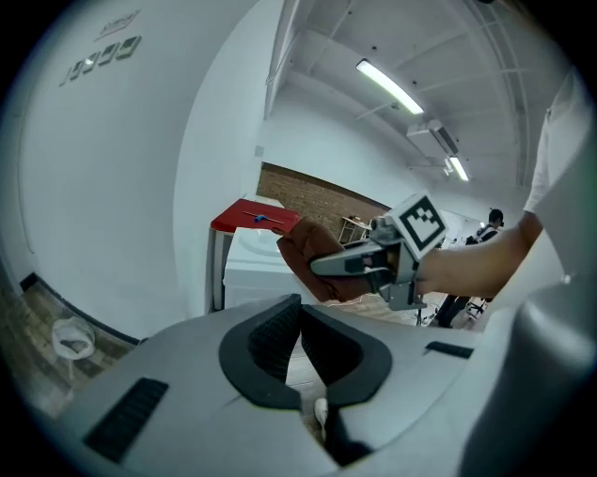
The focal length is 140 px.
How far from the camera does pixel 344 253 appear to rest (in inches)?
7.44

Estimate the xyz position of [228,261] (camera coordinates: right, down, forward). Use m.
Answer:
(-0.161, 0.054, 0.309)

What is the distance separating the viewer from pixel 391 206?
3.548 m

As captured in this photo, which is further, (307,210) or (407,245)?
(307,210)

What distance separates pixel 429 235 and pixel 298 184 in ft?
9.602

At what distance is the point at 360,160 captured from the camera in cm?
282.7

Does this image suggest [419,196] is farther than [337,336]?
Yes

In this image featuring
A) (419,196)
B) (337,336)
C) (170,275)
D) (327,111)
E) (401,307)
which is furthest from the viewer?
(327,111)

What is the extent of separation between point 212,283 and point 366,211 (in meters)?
3.633

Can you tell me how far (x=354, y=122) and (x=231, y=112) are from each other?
3.156 meters

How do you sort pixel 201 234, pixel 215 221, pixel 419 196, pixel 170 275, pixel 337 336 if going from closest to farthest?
pixel 337 336
pixel 419 196
pixel 170 275
pixel 201 234
pixel 215 221

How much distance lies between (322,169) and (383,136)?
1.892 metres

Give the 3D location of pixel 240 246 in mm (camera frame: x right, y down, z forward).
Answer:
(-160, 22, 374)

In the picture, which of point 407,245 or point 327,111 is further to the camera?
point 327,111

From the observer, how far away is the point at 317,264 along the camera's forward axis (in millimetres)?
195

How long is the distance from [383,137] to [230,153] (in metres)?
3.707

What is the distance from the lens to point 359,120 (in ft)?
8.062

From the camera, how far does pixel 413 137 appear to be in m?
1.933

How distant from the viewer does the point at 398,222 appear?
5.67 inches

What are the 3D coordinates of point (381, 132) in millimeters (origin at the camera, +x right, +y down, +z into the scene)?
(2007, -2558, 2655)

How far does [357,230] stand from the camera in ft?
11.687

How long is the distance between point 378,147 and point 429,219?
12.662 feet

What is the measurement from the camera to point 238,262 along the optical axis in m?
0.316
